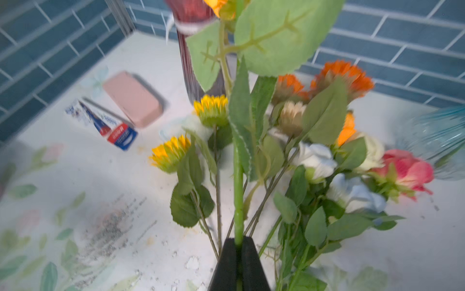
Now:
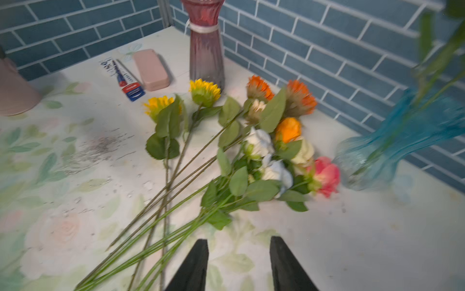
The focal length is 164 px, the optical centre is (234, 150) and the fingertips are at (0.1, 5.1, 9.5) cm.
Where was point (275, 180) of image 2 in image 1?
[364, 211]
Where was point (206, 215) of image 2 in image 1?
[289, 286]
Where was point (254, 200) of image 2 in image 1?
[337, 239]
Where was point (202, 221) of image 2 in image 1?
out of view
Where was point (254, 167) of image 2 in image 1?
[316, 192]
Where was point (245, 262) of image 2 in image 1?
out of view
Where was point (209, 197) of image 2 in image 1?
[287, 263]
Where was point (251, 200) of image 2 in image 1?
[333, 240]
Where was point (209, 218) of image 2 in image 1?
[294, 288]
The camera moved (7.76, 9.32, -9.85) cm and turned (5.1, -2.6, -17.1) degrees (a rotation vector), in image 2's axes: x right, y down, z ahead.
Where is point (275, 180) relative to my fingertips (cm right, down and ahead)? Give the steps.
Match in image 1: (364, 211)
Lens distortion: small
Without the rotation = (364, 211) rotated by (-5.1, 2.6, 17.1) degrees = (355, 271)
Shift in y = 271 - 180 = 91 px
Pixels from centre = 271 - 150 = 121 px
Depth = (focal length · move down - pixels from centre · move ahead) / shift = (164 · 9.32 - 121 · (-9.85)) / 91 = (1528.48 - (-1191.85)) / 91 = 2720.33 / 91 = 29.9 cm
Right of the camera ≈ 7.5 cm
Down from the camera ≈ 5.1 cm
From the fingertips = (right, down, depth) - fingertips = (7.5, 5.1, 29.9) - (0.1, 5.1, 9.5) = (7.4, 0.0, 20.4) cm
Between the fingers? no
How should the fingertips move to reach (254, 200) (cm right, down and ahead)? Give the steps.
Match in image 1: (337, 239)
Lens distortion: small
Without the rotation = (337, 239) rotated by (-5.1, 2.6, 17.1) degrees = (318, 292)
Shift in y = 292 - 200 = 92 px
Pixels from centre = 292 - 150 = 142 px
Depth = (focal length · move down - pixels from centre · move ahead) / shift = (164 · 9.32 - 142 · (-9.85)) / 92 = (1528.48 - (-1398.7)) / 92 = 2927.18 / 92 = 31.8 cm
Right of the camera ≈ 3.9 cm
Down from the camera ≈ 8.9 cm
From the fingertips = (right, down, depth) - fingertips = (3.9, 8.9, 31.8) - (0.1, 5.1, 9.5) = (3.8, 3.8, 22.3) cm
Between the fingers? no
